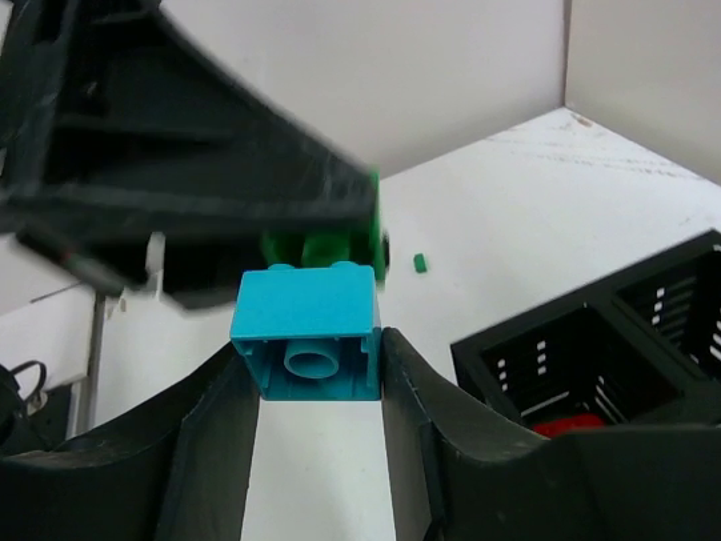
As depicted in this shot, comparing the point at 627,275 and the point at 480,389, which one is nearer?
the point at 480,389

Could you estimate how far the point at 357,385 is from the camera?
0.441 ft

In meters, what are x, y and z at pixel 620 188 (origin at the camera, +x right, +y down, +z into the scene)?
(0.294, -0.093, 0.606)

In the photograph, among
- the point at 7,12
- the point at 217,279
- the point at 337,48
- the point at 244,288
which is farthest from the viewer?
the point at 337,48

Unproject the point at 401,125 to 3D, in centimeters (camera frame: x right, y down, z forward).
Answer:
(5.8, -20.6, 75.3)

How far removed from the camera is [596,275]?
1.694ft

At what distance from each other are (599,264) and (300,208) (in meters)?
0.468

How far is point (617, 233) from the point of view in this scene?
21.76 inches

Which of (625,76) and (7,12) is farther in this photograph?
(625,76)

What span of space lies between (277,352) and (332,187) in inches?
1.75

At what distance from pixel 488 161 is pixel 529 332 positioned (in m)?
0.438

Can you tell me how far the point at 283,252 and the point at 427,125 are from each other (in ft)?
2.163

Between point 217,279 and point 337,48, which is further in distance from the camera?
point 337,48

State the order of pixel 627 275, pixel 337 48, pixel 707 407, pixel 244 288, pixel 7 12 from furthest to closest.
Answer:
1. pixel 337 48
2. pixel 7 12
3. pixel 627 275
4. pixel 707 407
5. pixel 244 288

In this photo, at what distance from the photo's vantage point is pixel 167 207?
0.126 metres

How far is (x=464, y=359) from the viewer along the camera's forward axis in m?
0.317

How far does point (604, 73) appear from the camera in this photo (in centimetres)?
70.9

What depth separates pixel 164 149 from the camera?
0.136 metres

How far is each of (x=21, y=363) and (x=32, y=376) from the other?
0.048 m

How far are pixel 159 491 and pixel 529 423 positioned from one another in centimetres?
36.6

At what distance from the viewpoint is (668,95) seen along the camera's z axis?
2.034 feet

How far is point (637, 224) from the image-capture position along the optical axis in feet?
1.824

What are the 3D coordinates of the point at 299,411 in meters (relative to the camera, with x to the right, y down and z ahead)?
(-0.056, 0.128, 0.478)
